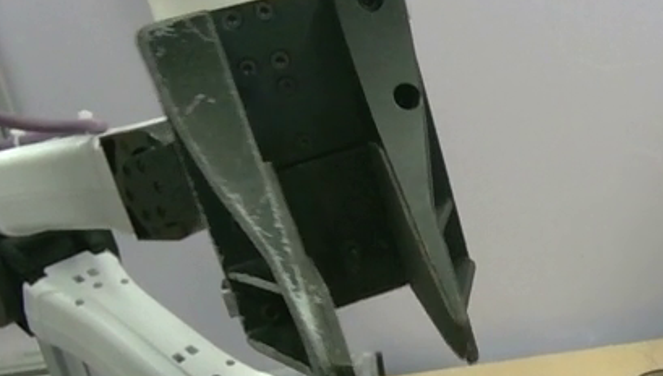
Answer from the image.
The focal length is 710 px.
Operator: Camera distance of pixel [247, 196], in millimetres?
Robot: Approximately 193 mm.
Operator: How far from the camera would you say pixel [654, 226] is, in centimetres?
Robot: Approximately 68.7 cm.
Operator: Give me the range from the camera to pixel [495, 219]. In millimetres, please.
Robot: Roughly 696 mm.
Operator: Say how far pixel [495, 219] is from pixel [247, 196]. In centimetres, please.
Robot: It comes to 53.7 cm.
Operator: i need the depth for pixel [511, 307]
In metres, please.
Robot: 0.722 m from the camera.
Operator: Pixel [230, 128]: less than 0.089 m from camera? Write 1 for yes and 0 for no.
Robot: 0
